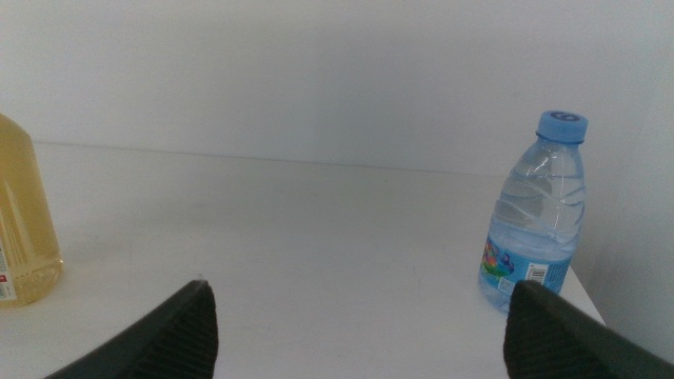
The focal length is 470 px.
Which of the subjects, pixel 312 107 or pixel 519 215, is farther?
pixel 312 107

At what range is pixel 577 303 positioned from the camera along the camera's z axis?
1.351 feet

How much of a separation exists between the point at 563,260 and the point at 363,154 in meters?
0.32

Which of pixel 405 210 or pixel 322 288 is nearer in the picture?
pixel 322 288

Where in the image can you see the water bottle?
(537, 222)

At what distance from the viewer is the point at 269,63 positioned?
58.8 centimetres

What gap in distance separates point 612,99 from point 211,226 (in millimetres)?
504

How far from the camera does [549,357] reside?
3.80 inches

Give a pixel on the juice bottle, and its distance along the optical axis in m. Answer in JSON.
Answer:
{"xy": [21, 222], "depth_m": 0.358}

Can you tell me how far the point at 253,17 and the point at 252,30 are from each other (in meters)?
0.01

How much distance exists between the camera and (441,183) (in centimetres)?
63.0

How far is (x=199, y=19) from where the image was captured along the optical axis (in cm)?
56.8

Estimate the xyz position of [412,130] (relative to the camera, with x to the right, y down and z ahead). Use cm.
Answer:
(10.7, -8.1, 62.0)

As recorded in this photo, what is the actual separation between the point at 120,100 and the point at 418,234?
41.7cm

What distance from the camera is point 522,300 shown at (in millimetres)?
108

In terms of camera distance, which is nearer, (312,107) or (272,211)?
(272,211)

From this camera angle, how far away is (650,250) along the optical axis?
567mm

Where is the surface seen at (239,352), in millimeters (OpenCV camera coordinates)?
(-65, 115, 343)

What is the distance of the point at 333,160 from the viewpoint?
0.65m
